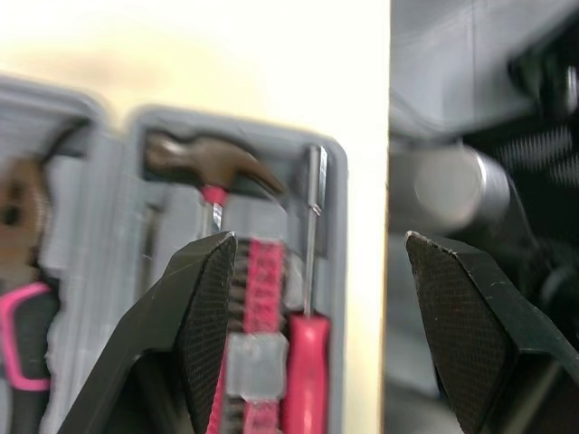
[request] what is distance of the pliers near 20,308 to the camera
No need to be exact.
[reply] I'd say 6 inches.
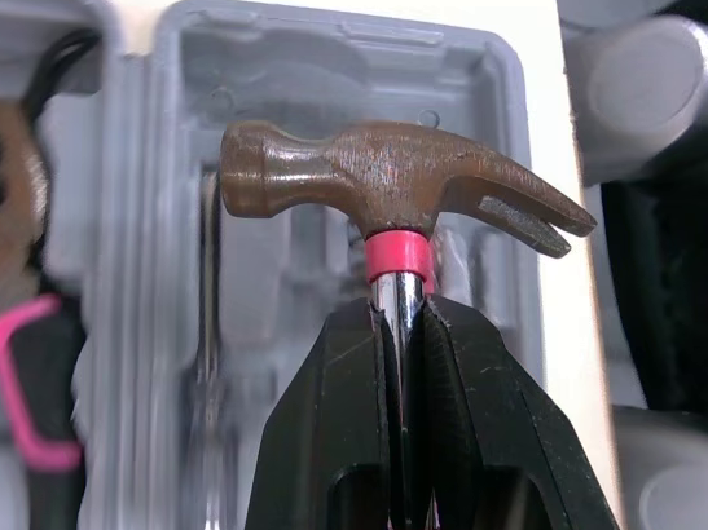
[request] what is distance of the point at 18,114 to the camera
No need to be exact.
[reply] I'd say 6 inches.
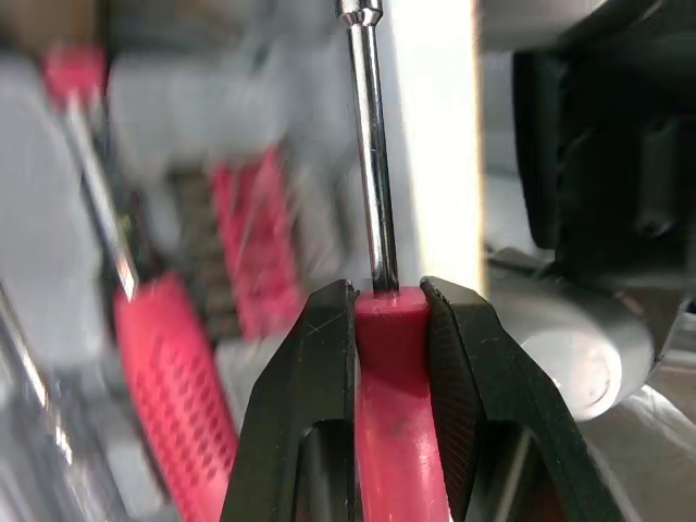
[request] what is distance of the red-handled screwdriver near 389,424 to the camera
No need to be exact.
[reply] I'd say 4 inches.
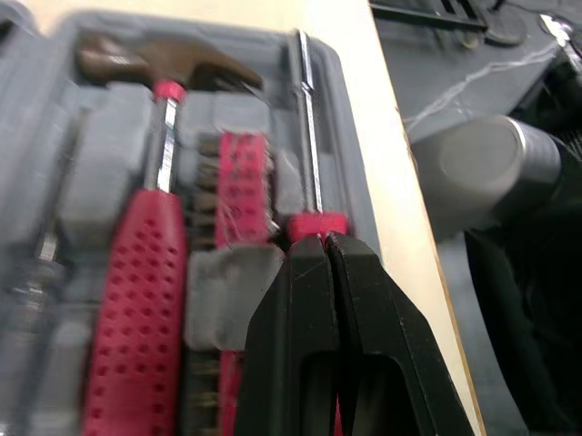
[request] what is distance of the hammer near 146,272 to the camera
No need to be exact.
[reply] I'd say 4 inches.
